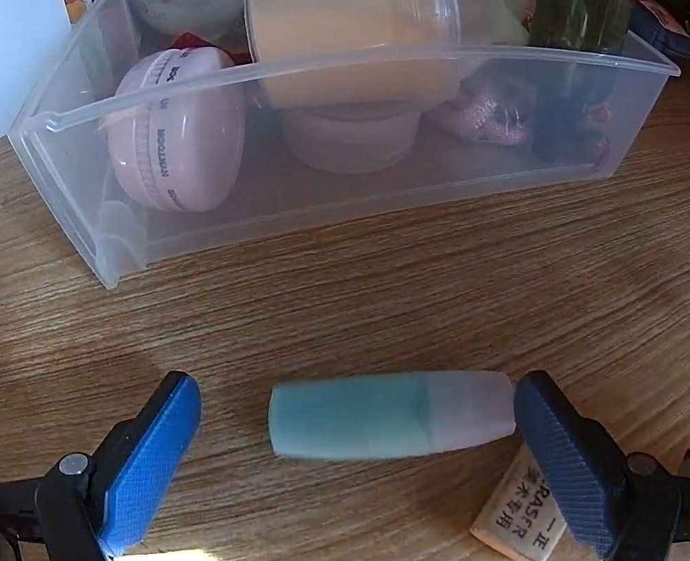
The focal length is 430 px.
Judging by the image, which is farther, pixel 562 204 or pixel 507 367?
pixel 562 204

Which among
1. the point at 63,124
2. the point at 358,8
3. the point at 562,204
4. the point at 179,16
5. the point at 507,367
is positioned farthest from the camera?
the point at 179,16

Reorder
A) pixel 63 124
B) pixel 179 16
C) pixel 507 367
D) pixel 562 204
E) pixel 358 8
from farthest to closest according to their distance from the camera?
pixel 179 16 → pixel 562 204 → pixel 507 367 → pixel 358 8 → pixel 63 124

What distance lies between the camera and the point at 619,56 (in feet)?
0.398

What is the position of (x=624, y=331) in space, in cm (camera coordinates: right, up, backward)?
(10.9, -2.1, -14.0)

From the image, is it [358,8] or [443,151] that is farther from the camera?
[443,151]

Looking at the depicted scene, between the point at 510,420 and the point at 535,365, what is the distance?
3.1 cm

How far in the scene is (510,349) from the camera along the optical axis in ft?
0.450

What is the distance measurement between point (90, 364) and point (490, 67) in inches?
6.66

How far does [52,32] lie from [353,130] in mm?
213

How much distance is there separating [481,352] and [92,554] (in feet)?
0.411

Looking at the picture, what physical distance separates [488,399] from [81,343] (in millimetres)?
141

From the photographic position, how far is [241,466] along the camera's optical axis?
0.115 metres

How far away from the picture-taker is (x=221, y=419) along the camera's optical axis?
0.123m

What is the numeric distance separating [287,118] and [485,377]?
3.72 inches

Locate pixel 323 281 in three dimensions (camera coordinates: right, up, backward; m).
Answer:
(-0.008, 0.000, -0.153)

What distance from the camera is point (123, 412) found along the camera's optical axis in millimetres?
122

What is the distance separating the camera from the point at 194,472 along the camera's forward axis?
0.113 meters

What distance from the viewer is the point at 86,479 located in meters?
0.066

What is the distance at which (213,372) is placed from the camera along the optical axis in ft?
0.434

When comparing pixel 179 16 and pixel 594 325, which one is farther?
pixel 179 16

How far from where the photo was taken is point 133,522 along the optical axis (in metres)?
0.068

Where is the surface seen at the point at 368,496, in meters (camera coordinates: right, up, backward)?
(0.006, -0.062, -0.111)
